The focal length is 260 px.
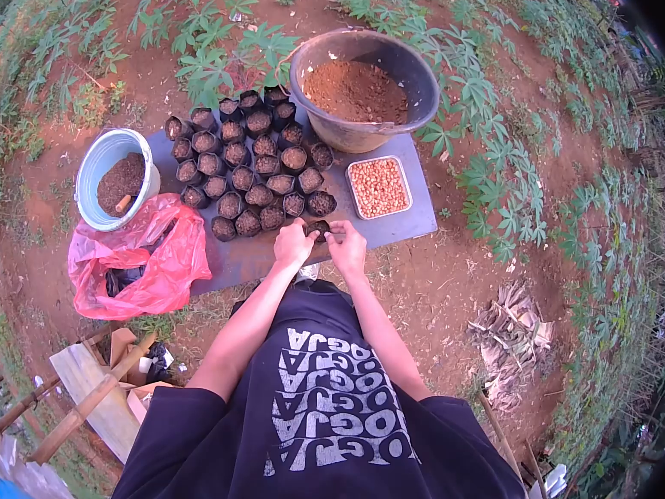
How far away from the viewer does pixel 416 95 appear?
1.842 feet

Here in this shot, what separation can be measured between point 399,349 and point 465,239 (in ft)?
4.61

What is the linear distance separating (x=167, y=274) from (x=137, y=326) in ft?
3.66

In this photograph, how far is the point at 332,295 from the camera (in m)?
0.56

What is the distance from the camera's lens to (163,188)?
0.63 meters

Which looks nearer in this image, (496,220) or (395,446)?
(395,446)

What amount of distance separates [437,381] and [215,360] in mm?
1902

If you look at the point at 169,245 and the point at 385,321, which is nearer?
the point at 385,321

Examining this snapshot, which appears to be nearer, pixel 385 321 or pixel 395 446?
pixel 395 446

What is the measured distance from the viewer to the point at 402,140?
0.71 meters

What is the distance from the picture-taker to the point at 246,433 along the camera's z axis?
0.638 feet

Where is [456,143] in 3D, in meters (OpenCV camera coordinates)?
(0.860, -0.725, 1.563)

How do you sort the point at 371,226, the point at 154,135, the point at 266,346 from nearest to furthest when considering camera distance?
the point at 266,346 → the point at 371,226 → the point at 154,135

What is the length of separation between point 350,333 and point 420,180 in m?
0.50

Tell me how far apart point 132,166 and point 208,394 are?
2.188 ft

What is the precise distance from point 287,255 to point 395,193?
0.35m

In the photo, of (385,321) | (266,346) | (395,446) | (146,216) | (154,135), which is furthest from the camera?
(154,135)

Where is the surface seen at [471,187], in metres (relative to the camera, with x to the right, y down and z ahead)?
(0.784, -0.348, 1.302)

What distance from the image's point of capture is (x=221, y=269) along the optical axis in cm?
65.3

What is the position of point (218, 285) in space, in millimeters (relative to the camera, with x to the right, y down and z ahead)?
(-311, 99, 671)

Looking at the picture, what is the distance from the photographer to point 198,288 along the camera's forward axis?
26.05 inches

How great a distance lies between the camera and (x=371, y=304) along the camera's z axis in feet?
1.60

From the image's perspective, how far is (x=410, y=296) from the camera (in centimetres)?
157.6
